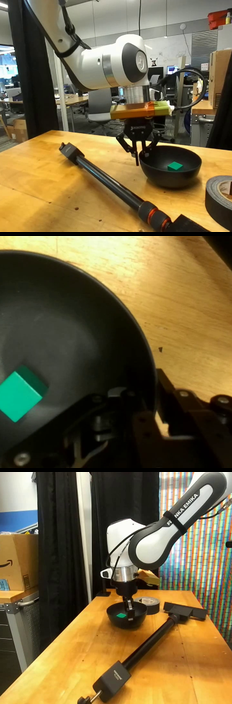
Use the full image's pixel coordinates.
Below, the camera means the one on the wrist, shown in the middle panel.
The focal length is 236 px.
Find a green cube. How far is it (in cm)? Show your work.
Location: (15, 395)
Edges: (1, 410), (36, 376)
Size in pixels = √((36 - 1)² + (410 - 376)²) = 49 px
Physical size ≈ 3.8 cm
Depth = focal length × physical size / size in pixels = 236 × 3.8 / 49 = 18.3 cm
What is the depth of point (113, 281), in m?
0.193
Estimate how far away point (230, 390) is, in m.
0.211
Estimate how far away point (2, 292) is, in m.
0.159
